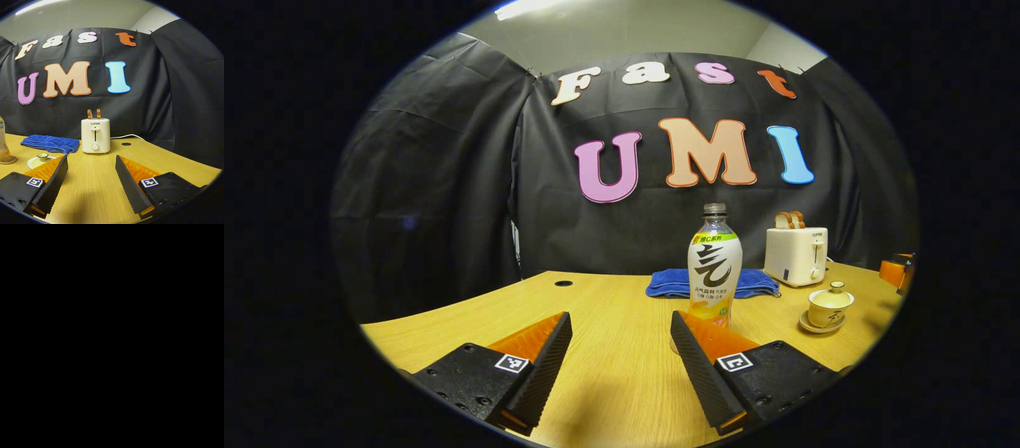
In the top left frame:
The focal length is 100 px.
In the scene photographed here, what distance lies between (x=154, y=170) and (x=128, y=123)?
46.9 cm

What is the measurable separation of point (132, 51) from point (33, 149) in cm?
111.3

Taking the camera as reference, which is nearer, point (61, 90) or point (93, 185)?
point (93, 185)

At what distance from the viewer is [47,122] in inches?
25.58

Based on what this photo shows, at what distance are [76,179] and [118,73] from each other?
0.764 m

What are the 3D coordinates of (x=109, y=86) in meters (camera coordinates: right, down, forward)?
(-0.015, -0.214, 0.708)

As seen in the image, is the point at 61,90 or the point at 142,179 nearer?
the point at 142,179

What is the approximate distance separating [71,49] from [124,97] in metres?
0.679

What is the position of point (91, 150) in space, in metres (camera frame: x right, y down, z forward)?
(-0.084, 0.187, 0.386)

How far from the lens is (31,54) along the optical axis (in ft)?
2.006

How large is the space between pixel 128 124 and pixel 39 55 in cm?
108.7

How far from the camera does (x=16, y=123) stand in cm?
59.0

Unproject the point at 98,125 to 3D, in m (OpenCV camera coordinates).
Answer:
(-0.054, 0.061, 0.393)

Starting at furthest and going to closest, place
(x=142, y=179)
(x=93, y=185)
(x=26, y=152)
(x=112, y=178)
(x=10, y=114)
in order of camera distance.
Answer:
(x=10, y=114) > (x=26, y=152) > (x=112, y=178) > (x=93, y=185) > (x=142, y=179)

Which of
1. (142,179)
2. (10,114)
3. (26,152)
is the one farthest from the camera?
(10,114)

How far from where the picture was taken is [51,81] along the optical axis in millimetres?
626

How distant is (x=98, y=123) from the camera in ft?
1.293

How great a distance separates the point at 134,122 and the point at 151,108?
0.176m

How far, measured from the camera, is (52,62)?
2.082 feet

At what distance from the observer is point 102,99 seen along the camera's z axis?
70.6 centimetres

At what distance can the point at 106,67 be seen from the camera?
2.339 ft

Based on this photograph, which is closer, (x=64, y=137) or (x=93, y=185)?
(x=93, y=185)

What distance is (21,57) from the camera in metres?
0.589
